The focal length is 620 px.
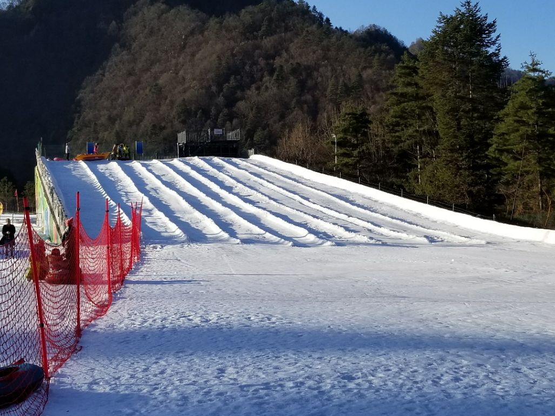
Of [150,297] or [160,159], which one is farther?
[160,159]

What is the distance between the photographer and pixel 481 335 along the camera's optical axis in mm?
7019

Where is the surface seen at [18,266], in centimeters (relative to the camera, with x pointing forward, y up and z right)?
(1389, -133, -583)

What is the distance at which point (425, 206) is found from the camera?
1045 inches

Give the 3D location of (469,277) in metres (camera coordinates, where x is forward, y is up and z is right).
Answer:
(12.32, -1.41, 3.86)

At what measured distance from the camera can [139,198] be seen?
28.7 m

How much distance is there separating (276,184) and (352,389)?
27516 millimetres

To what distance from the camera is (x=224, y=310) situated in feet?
28.9

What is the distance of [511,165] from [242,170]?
15.5 meters

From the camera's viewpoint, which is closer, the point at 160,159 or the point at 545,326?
the point at 545,326

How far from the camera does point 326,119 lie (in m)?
74.8

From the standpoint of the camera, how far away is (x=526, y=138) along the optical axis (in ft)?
110

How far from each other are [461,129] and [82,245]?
2815 centimetres

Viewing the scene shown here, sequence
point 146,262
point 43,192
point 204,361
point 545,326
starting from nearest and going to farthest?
point 204,361 < point 545,326 < point 146,262 < point 43,192

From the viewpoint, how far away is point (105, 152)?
49491 mm

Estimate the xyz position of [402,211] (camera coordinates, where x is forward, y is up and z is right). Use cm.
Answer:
(2676, -14, 543)

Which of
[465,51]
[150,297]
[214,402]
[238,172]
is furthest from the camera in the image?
[465,51]

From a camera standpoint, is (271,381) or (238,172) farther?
(238,172)

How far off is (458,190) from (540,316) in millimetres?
28321

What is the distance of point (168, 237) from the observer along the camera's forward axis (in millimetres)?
20678

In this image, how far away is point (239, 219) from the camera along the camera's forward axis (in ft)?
79.8

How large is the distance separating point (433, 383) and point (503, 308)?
3934 mm

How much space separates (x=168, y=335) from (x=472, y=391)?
3748mm
